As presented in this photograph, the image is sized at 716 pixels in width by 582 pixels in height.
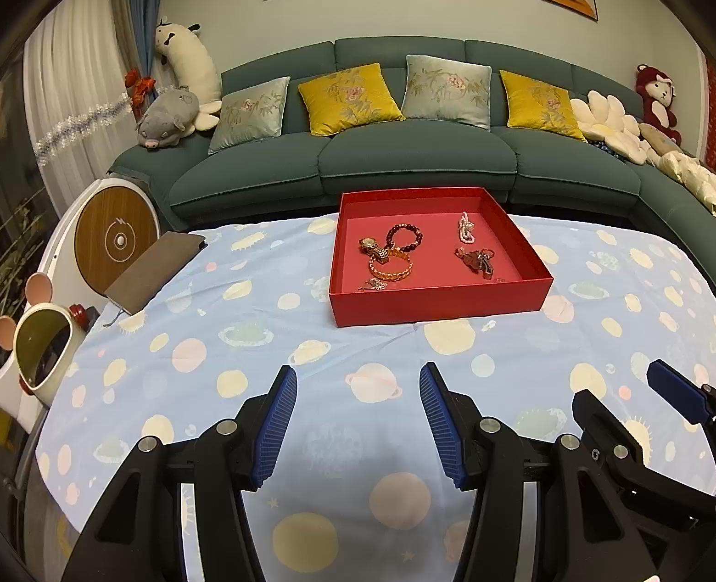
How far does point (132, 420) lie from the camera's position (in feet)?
0.74

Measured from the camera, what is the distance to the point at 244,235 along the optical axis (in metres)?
0.48

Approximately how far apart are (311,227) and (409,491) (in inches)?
15.88

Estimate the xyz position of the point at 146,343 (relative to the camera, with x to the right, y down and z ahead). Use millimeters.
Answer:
(-297, 70, 314)

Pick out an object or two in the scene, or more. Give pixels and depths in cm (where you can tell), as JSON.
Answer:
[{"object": "gold watch", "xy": [374, 247], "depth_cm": 38.3}, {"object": "shallow red tray", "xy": [432, 304], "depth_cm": 27.8}, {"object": "dark bead bracelet", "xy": [405, 237]}, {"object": "brown notebook", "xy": [154, 270], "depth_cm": 42.4}, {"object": "cream mirror", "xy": [41, 355]}, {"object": "orange-gold bangle", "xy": [390, 268]}]

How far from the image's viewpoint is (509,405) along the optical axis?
212 mm

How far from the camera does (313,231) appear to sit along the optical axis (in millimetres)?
455

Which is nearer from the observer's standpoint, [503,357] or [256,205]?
[503,357]

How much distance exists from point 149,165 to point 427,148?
1.17 m

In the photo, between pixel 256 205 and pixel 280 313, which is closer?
pixel 280 313

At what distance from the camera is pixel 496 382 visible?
23.2 centimetres

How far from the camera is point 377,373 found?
0.845 feet

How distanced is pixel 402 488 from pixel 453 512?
46 millimetres

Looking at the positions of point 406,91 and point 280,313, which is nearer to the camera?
point 280,313

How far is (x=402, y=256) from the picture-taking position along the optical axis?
378mm

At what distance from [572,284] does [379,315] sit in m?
0.27

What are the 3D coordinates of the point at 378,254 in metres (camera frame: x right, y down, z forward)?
(0.027, -0.048, 0.372)

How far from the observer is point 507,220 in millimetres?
352
